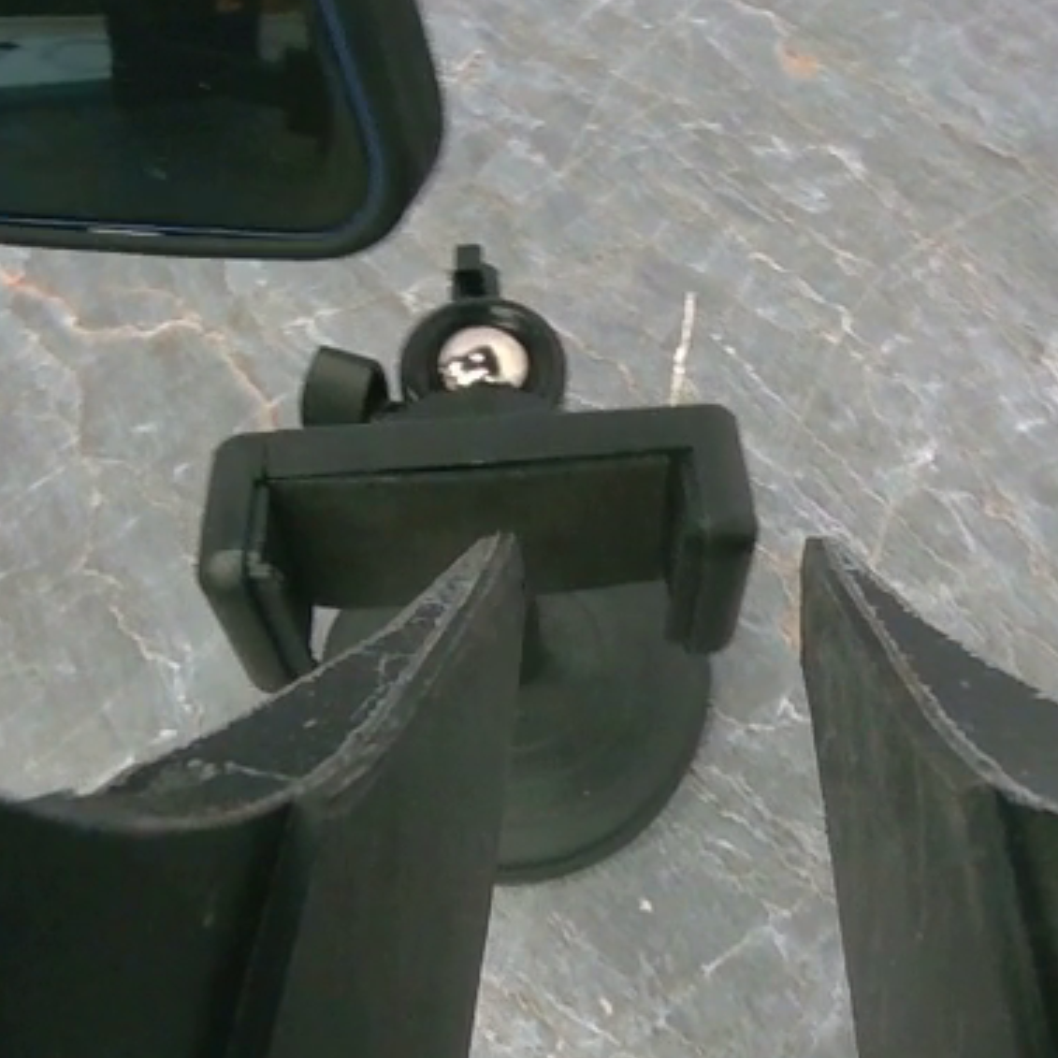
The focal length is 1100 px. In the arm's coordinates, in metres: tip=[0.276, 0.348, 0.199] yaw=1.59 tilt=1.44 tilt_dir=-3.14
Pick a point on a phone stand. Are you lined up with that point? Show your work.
Phone stand: at (340, 514)
Where the gripper would land if it went straight down: (613, 841)
Offset right in the image ≈ -0.051 m
Offset up in the image ≈ 0.020 m
Image right, in the arm's axes = (cos(yaw), sin(yaw)) = (cos(1.59), sin(1.59)) = (-0.019, 1.000)
Image up, in the arm's axes = (-sin(yaw), cos(yaw)) = (-1.000, -0.019)
Move = offset right × image right + offset up × image up = -0.051 × (-0.019, 1.000) + 0.020 × (-1.000, -0.019) = (-0.019, -0.051) m
Target = tip + move = (0.276, 0.348) + (-0.019, -0.051) = (0.257, 0.297) m
Distance to move = √((-0.019)² + (-0.051)²) = 0.054 m
Lined up (within 0.02 m)? 0.054 ≥ 0.02, so no
